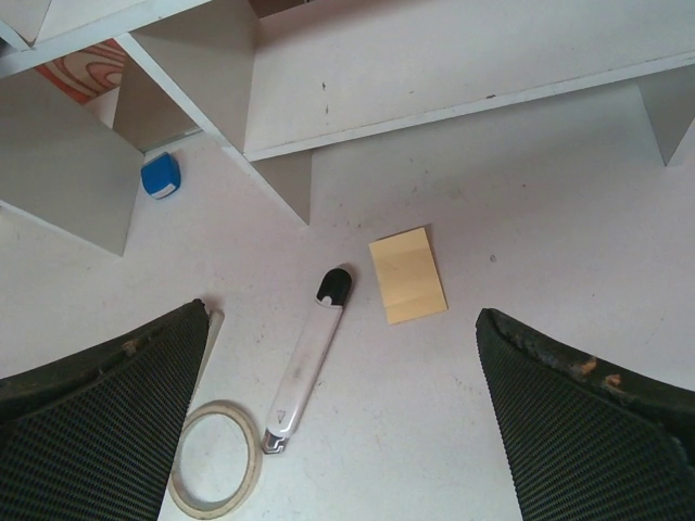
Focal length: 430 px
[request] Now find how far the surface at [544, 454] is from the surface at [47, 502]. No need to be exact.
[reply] 10 cm
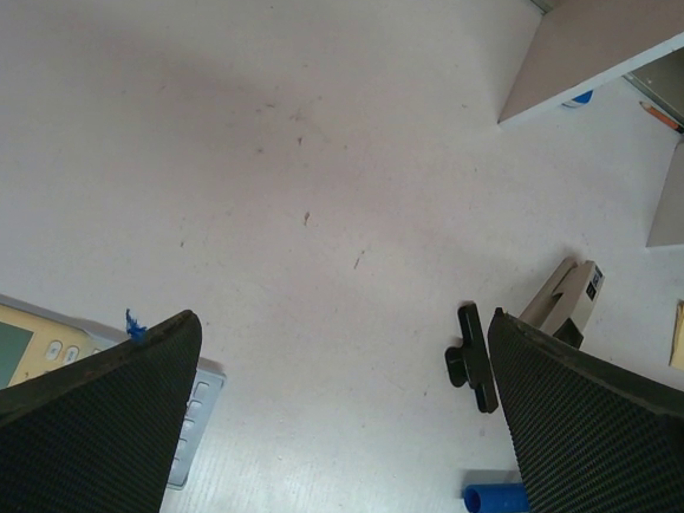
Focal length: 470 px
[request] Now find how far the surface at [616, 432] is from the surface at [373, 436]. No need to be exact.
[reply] 33 cm
